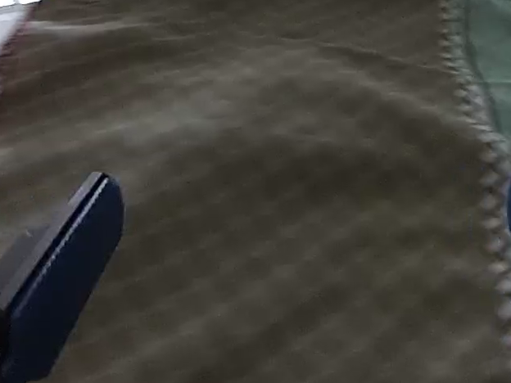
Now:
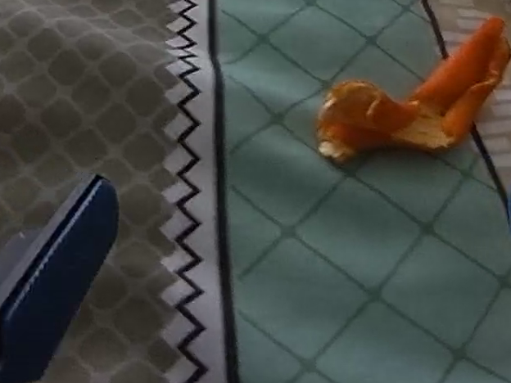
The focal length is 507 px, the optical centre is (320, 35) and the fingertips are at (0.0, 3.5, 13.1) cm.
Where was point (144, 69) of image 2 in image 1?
[464, 138]
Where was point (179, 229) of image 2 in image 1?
[498, 247]
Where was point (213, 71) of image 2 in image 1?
[507, 143]
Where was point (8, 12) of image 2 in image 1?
[348, 83]
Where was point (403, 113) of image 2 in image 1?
out of view
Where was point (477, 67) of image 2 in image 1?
out of view
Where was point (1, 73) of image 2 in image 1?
[356, 130]
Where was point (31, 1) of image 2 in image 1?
[362, 76]
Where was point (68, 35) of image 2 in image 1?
[407, 107]
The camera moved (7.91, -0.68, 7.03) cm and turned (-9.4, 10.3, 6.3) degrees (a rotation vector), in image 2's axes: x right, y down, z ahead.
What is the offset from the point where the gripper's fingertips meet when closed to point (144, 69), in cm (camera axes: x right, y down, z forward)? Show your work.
In image 1: (464, 138)
Lens distortion: small
With the camera's turn undone = (464, 138) rotated by (9.4, -10.3, -6.3) degrees = (373, 41)
Parallax in x = 373 − 144 = 229 px
Pixels from centre = 373 − 320 = 53 px
Depth = (focal length × move right − pixels from centre × move ahead) ÷ parallax = (507 × 7.91 − 53 × 7.03) ÷ 229 = (4010.37 − 372.59) ÷ 229 = 3637.78 ÷ 229 = 15.9 cm
Right of the camera ≈ -5.8 cm
Down from the camera ≈ 1.1 cm
Offset = (right, down, depth) − fingertips = (-5.8, 1.1, 15.9) − (0.0, 3.5, 13.1) = (-5.8, -2.4, 2.8) cm
Is that point where the fingertips would close? no
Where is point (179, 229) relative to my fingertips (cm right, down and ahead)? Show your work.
In image 1: (498, 247)
Lens distortion: too large to triangulate
Depth ≈ 12.2 cm
Right of the camera ≈ -3.7 cm
Down from the camera ≈ 5.1 cm
Offset = (right, down, depth) − fingertips = (-3.7, 5.1, 12.2) − (0.0, 3.5, 13.1) = (-3.7, 1.6, -0.9) cm
Is that point where the fingertips would close? maybe
